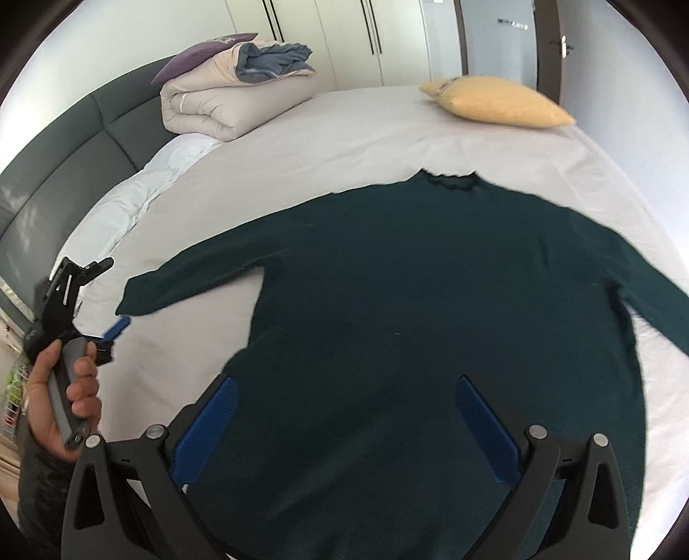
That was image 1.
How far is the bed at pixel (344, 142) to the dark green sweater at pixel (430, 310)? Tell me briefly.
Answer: I'd say 52.5 centimeters.
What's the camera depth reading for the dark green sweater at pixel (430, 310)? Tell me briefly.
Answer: About 24.4 centimeters.
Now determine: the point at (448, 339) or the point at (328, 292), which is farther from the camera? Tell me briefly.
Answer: The point at (328, 292) is further.
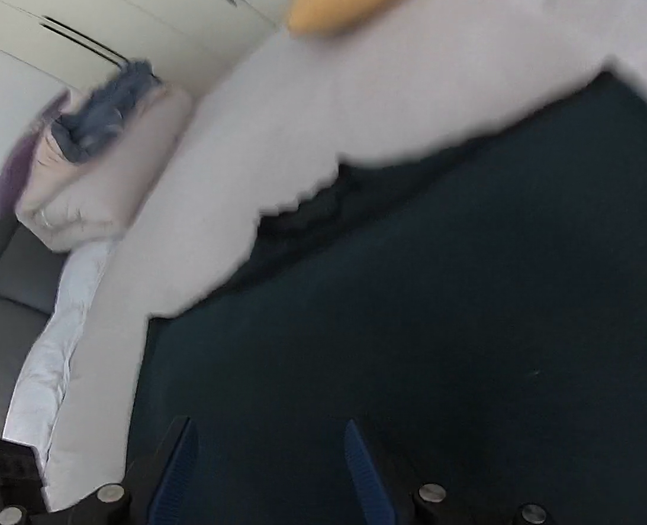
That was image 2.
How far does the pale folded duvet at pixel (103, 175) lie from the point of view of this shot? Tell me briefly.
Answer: Maybe 94.1 centimeters.
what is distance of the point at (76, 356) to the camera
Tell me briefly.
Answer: I'd estimate 77.5 centimeters.
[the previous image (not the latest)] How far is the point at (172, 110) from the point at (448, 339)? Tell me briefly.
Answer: They're about 144.9 centimeters apart.
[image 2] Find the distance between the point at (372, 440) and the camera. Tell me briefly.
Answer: Roughly 10.0 centimeters from the viewpoint.
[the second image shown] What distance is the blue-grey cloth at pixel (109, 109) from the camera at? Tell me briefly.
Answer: Roughly 93.0 centimeters from the viewpoint.
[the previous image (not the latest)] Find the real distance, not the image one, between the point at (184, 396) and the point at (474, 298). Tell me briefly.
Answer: approx 33.0 centimeters
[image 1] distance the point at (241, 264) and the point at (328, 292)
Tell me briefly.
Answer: Roughly 14.7 centimeters.
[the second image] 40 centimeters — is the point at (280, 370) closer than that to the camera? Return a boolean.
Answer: true
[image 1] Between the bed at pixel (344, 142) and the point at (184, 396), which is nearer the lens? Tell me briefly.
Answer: Going with the point at (184, 396).
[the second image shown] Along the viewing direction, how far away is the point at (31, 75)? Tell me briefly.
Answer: It's about 150.2 centimeters away.
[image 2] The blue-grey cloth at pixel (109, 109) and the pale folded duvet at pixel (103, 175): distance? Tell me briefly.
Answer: Roughly 22.4 centimeters.
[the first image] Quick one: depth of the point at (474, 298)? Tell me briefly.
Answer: Somewhere near 24.2 centimeters.
